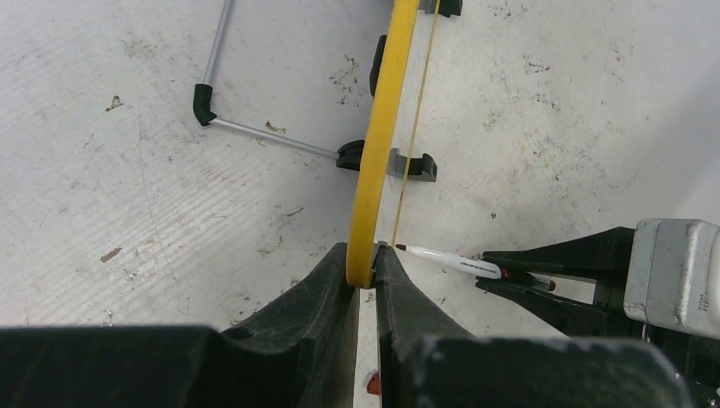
Query: Looking at this photo, what's the depth of the surface at column 651, row 169, in cm? Round it.
Result: 42 cm
Query: Looking at this photo, what's the depth of the surface at column 155, row 96, in cm? Round it.
Result: 28 cm
Query: Looking at this photo, what's the depth of the surface at column 76, row 15, in cm? Round it.
Result: 27 cm
Query: Looking at this photo, what's the depth of the surface at column 295, row 193, in cm? Round it.
Result: 30 cm
Query: Looking at this photo, what's the depth of the surface at column 35, row 286, in cm? Round it.
Result: 25 cm
